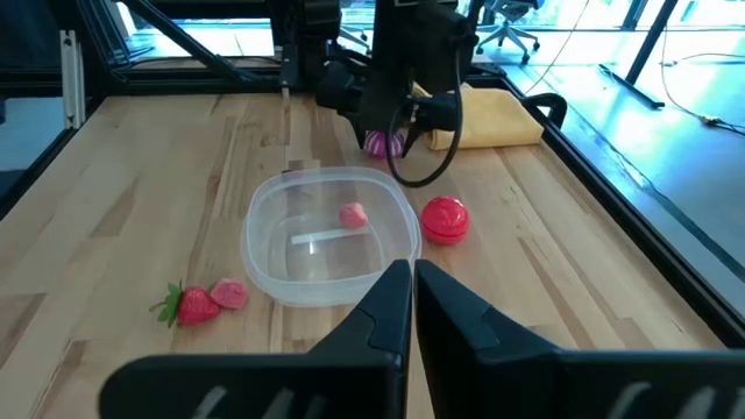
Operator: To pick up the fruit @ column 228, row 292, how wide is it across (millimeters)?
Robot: 34 millimeters.
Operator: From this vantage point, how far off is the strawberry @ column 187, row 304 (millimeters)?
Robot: 334 millimeters.
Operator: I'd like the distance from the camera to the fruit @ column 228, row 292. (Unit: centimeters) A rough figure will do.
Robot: 35 centimeters.
